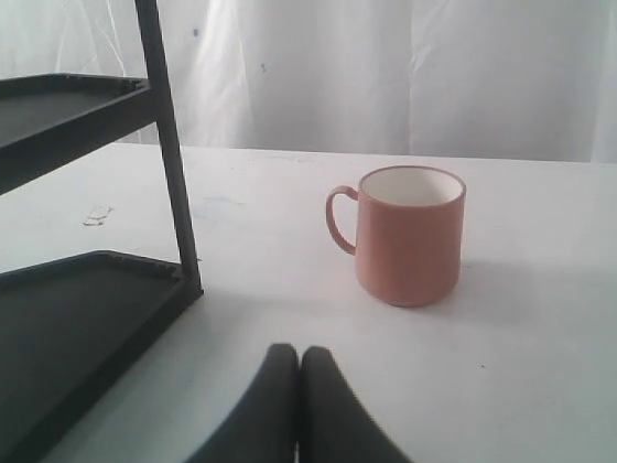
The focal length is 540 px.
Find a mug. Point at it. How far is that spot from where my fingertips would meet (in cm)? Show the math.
Where the fingertips would meet: at (295, 386), depth ≈ 12.0 cm
Mug: at (406, 250), depth ≈ 40.6 cm
Forward = object depth - fingertip depth = 40.6 - 12.0 = 28.6 cm
Right of the fingertips ≈ 8.1 cm
Down from the fingertips ≈ -2.5 cm
Distance = √(forward² + right² + down²) = √(28.6² + 8.1² + (-2.5)²) = 29.8 cm
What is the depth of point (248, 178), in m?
0.690
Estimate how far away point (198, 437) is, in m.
0.331
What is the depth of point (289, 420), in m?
0.087
